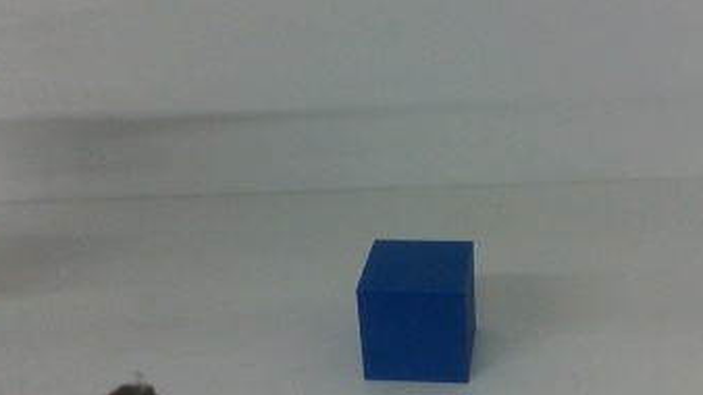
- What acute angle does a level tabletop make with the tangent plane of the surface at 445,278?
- 2°
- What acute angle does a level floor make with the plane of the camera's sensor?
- 66°
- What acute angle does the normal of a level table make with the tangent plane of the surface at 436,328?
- 5°
